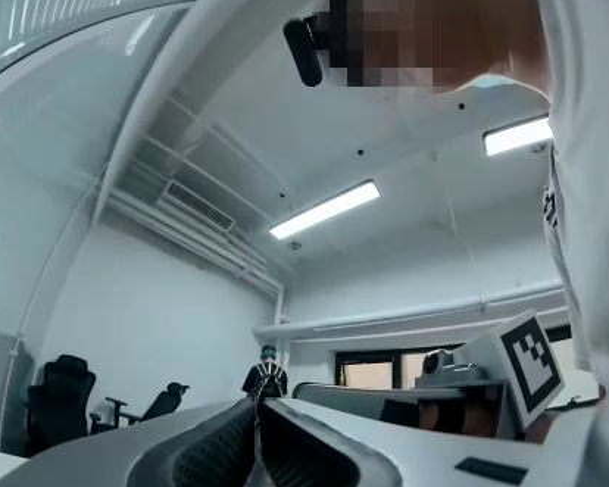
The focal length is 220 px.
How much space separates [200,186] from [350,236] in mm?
2266

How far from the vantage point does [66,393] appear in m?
0.687

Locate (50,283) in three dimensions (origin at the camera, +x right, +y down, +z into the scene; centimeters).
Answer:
(-166.4, 17.2, 86.7)

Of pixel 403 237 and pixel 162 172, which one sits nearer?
pixel 162 172

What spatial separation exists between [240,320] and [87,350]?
2.238m

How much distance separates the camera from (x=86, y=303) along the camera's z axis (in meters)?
1.547

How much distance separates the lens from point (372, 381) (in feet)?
9.022

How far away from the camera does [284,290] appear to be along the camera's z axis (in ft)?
13.078

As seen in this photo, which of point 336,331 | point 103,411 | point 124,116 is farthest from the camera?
point 336,331

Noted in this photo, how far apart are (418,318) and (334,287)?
1330 millimetres

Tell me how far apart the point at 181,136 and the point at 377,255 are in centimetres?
302.8

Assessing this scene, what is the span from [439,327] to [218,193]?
3.372 metres

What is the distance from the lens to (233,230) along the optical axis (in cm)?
309.4

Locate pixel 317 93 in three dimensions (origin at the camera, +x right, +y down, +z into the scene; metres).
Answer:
(0.160, -1.395, 1.964)

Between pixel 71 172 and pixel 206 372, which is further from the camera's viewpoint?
pixel 206 372

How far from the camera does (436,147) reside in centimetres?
210.7

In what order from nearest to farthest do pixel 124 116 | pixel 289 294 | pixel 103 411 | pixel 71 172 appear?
pixel 71 172
pixel 124 116
pixel 103 411
pixel 289 294

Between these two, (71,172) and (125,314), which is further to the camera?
(125,314)

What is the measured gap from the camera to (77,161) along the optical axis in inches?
25.27

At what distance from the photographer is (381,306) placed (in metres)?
2.953

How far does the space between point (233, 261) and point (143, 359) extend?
69.83 inches

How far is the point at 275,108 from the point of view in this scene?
6.809 ft

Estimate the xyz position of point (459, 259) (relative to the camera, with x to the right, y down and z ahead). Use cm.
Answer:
(202.1, 13.4, 270.4)
